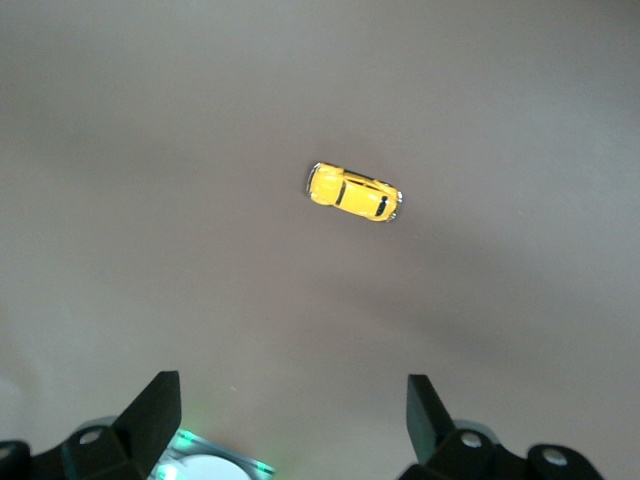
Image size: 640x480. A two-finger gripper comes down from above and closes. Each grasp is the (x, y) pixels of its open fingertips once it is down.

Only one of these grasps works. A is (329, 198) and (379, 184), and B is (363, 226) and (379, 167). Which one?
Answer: B

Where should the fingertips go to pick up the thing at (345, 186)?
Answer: [[346, 215], [361, 166]]

